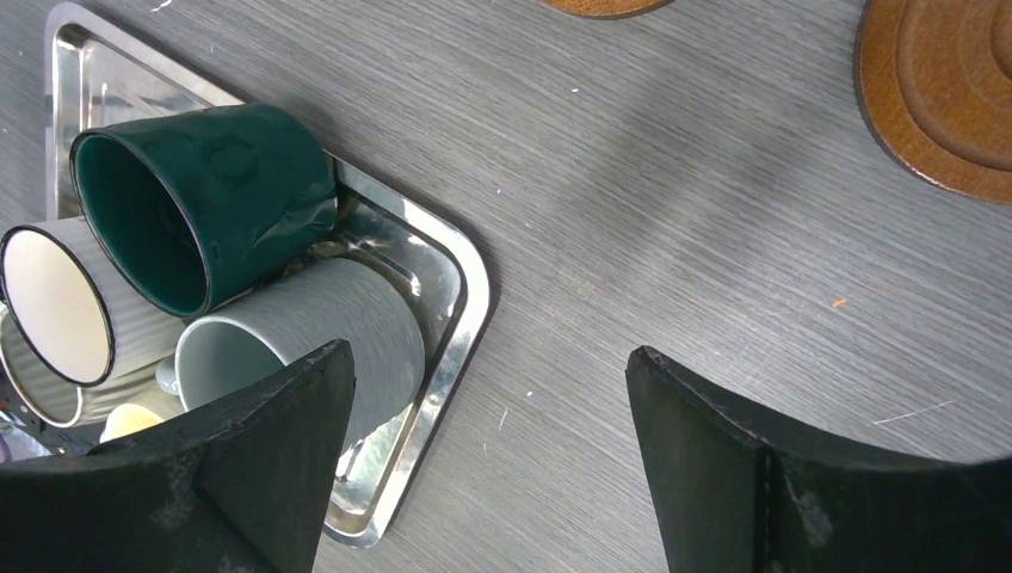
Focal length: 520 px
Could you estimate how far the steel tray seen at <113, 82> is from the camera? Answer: 33.4 centimeters
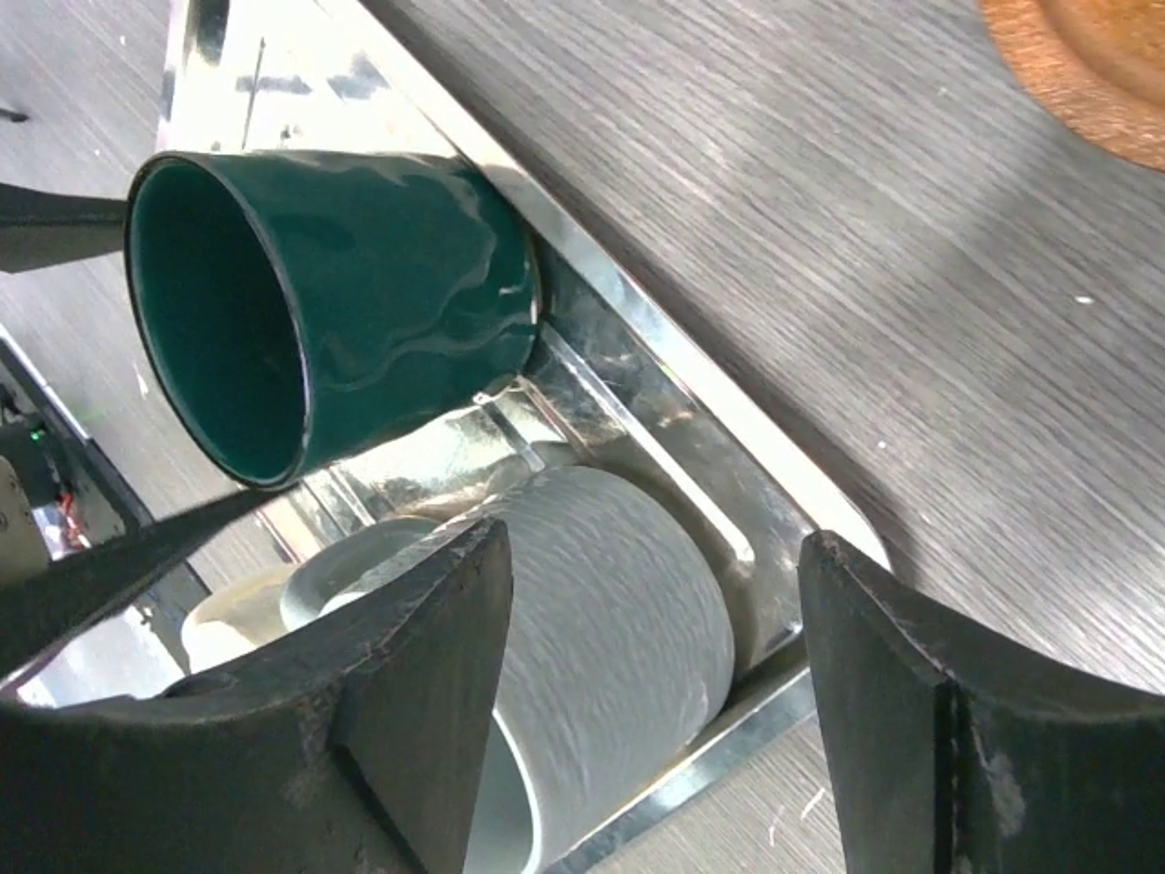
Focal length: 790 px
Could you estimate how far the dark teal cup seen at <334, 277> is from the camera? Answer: 18.7 centimeters
